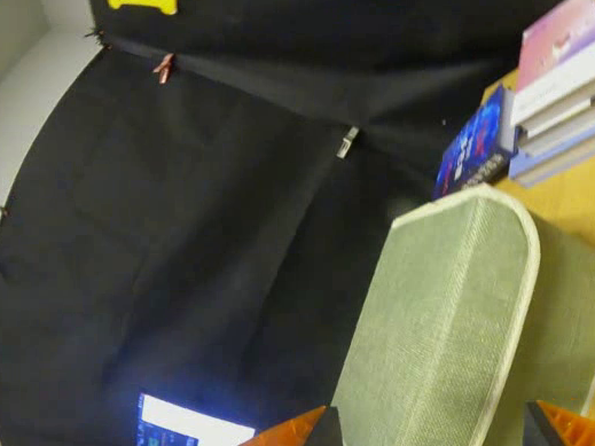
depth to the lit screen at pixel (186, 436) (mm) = 810
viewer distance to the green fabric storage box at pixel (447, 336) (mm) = 221
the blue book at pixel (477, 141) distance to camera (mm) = 535
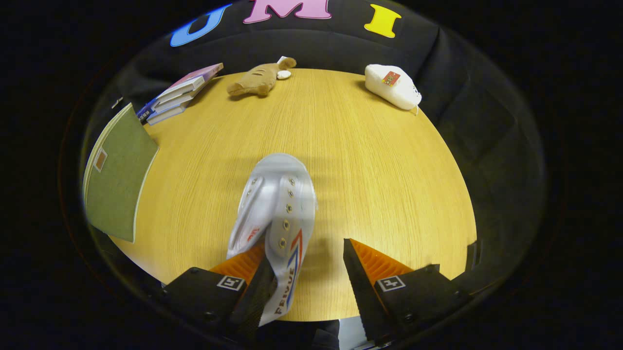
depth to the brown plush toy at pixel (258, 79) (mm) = 302
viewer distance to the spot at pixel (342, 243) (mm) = 195
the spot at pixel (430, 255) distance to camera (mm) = 181
